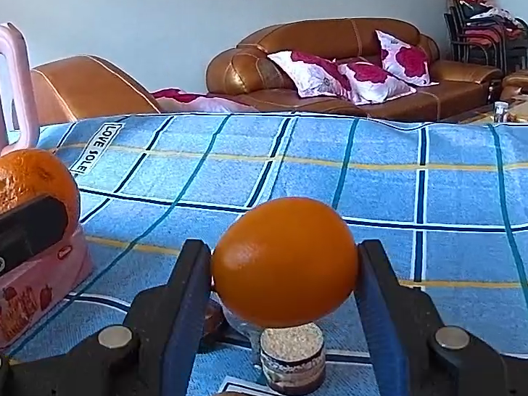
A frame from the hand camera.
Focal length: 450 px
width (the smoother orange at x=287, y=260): 38 millimetres
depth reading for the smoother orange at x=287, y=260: 105 millimetres
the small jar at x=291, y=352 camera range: 202 millimetres
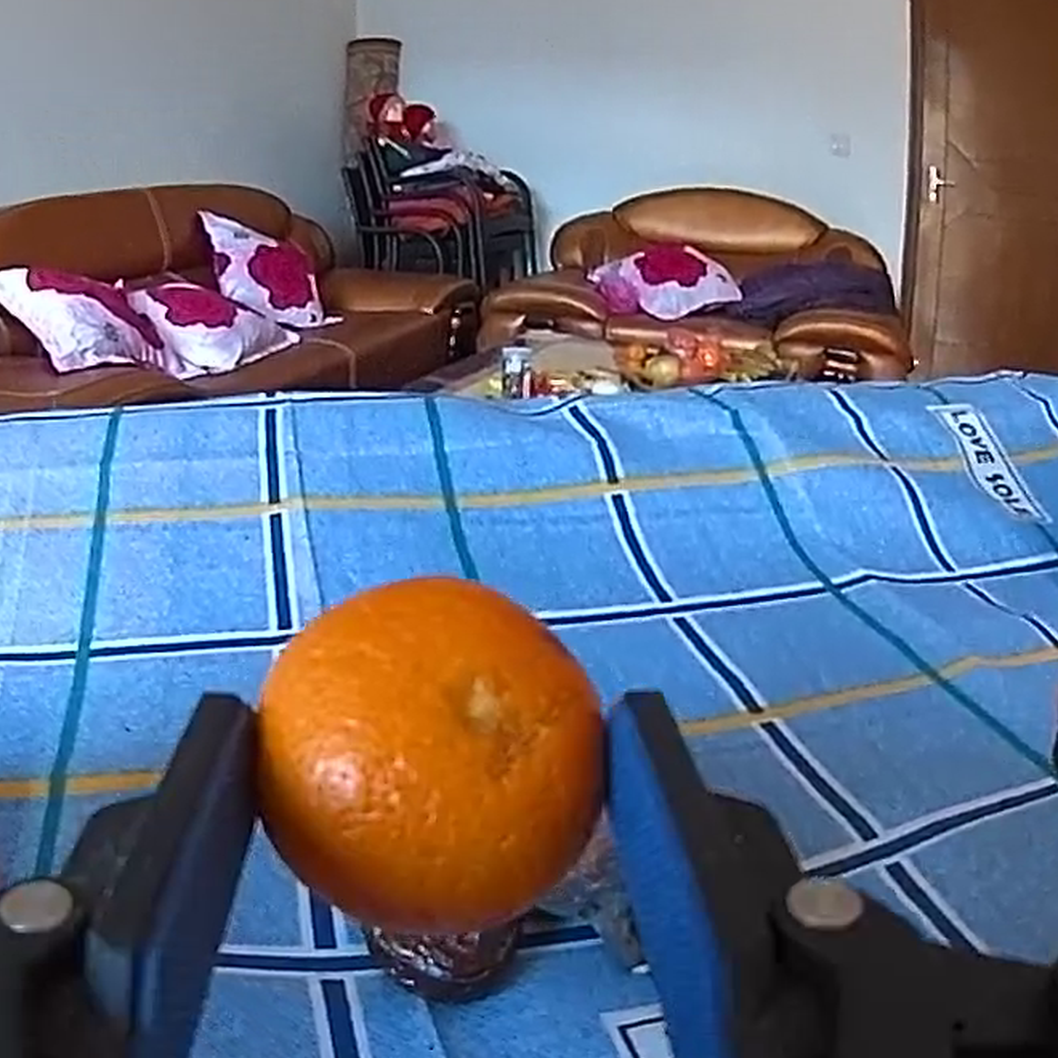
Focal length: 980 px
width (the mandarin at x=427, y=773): 40 millimetres
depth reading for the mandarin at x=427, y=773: 105 millimetres
